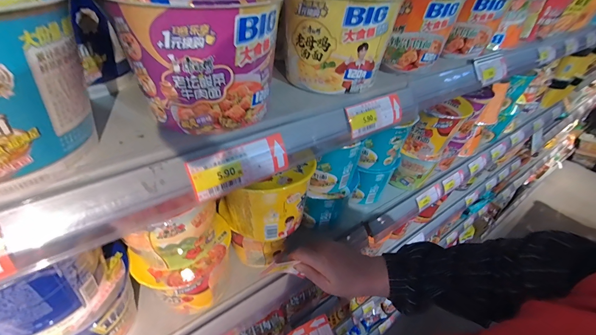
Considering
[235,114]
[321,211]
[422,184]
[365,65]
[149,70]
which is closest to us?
[149,70]

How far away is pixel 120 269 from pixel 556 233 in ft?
1.749

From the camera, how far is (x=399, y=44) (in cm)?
40.0

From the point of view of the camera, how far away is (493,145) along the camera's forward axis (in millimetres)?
855

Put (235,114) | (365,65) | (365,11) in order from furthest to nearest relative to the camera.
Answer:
1. (365,65)
2. (365,11)
3. (235,114)

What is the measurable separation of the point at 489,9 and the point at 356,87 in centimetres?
28.5

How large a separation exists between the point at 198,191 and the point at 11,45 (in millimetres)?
141

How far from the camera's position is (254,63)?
0.779 ft

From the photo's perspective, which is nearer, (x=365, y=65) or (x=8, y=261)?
(x=8, y=261)

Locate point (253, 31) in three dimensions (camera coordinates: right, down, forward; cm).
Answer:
(-3.4, -10.4, 21.9)

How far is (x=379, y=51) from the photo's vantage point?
1.078ft

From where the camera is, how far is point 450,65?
48.7 centimetres

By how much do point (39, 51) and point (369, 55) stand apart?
28.1 centimetres

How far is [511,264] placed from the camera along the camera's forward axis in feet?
1.185

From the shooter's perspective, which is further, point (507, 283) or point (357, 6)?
point (507, 283)

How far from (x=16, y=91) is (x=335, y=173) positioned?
1.222ft

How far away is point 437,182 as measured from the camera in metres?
0.703

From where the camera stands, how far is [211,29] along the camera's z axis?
0.201 m

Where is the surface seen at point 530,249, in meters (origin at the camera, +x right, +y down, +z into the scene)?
(0.279, 0.098, 0.347)

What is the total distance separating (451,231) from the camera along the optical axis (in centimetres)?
132.0

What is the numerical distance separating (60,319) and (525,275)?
1.689 ft

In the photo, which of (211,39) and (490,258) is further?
(490,258)

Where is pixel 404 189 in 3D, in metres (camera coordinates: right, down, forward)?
(0.249, 0.050, 0.674)
